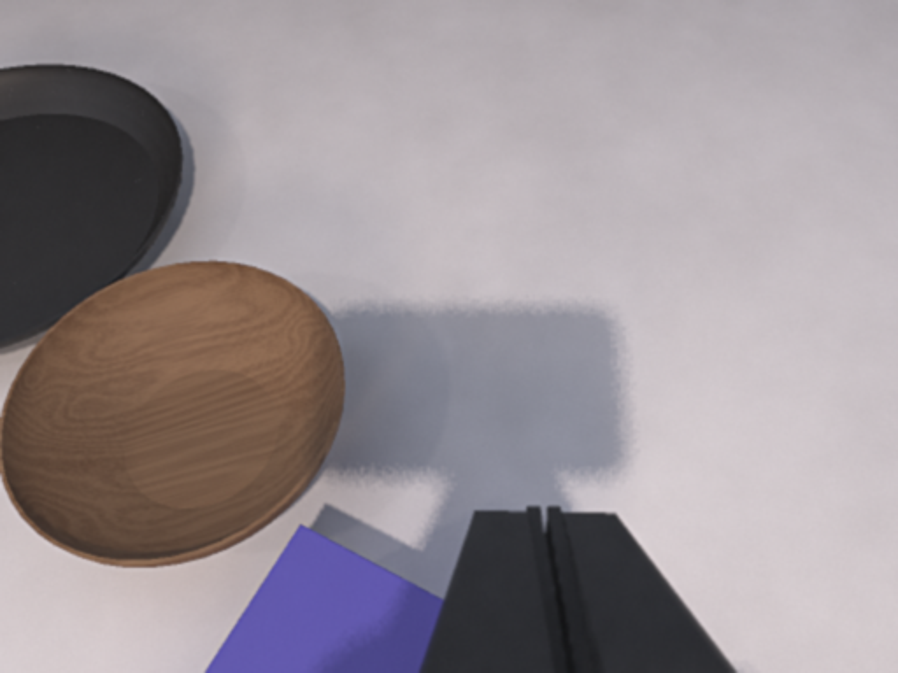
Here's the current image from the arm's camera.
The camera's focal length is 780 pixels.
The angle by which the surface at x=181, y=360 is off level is 29°.
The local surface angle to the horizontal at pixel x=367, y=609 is 0°.
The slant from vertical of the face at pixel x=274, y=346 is 54°.
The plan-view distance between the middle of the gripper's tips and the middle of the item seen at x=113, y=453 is 0.14 meters.
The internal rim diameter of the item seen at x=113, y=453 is 0.11 meters.
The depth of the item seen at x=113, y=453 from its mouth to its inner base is 0.03 meters.
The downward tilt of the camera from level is 56°.
